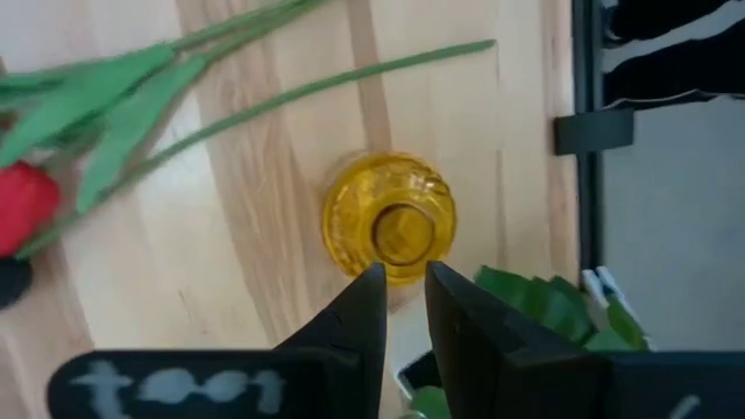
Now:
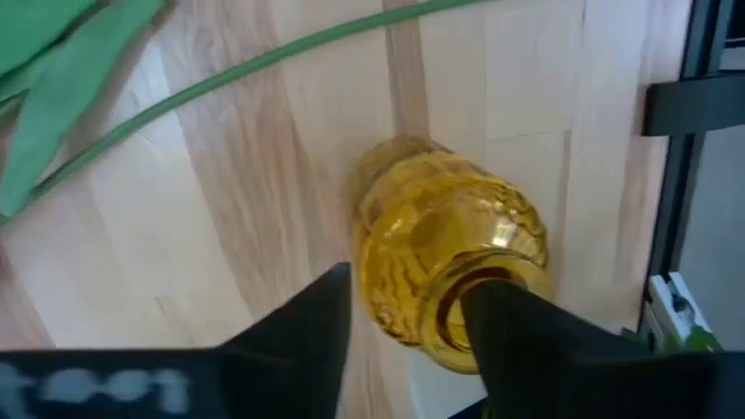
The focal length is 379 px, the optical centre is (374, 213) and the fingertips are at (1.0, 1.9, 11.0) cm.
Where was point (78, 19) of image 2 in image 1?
[142, 78]
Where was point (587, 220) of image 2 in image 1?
[523, 223]
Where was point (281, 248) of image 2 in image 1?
[280, 244]
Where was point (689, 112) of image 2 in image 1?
[587, 136]
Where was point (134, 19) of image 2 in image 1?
[183, 76]
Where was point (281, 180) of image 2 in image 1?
[281, 190]
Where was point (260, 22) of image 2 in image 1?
[269, 79]
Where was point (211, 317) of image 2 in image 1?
[221, 306]
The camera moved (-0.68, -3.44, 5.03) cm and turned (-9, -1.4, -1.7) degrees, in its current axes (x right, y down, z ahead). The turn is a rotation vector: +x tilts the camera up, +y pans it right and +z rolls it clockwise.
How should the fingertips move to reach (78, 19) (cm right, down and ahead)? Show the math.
Same point in image 1: (142, 78)
Lens distortion: small
Corrected for the turn = (142, 78) rotated by (9, 1.4, 1.7) degrees = (143, 2)
Disparity in x = 143 - 78 = 65 px
Pixels from centre = 143 - 374 = -231 px
Depth = (focal length * move right - pixels from centre * move ahead) / disparity = (379 * (-0.68) - (-231) * 5.03) / 65 = (-257.72 - (-1161.93)) / 65 = 904.21 / 65 = 13.9 cm
Right of the camera ≈ -11.0 cm
Down from the camera ≈ -7.2 cm
From the fingertips = (right, down, depth) - fingertips = (-11.0, -7.2, 13.9) - (1.0, 1.9, 11.0) = (-12.0, -9.1, 2.9) cm
Between the fingers? no
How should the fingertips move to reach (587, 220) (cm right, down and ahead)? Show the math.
Same point in image 1: (523, 223)
Lens distortion: small
Corrected for the turn = (523, 223) rotated by (9, 1.4, 1.7) degrees = (535, 168)
Disparity in x = 535 - 587 = -52 px
Pixels from centre = 535 - 374 = 161 px
Depth = (focal length * move right - pixels from centre * move ahead) / disparity = (379 * (-0.68) - 161 * 5.03) / (-52) = (-257.72 - 809.83) / (-52) = -1067.55 / (-52) = 20.5 cm
Right of the camera = (x - centre x) * depth / focal length = (587 - 374) * 20.5 / 379 = 11.5 cm
Down from the camera = (y - centre y) * depth / focal length = (220 - 213) * 20.5 / 379 = 0.4 cm
From the fingertips = (right, down, depth) - fingertips = (11.5, 0.4, 20.5) - (1.0, 1.9, 11.0) = (10.5, -1.5, 9.5) cm
Between the fingers? no
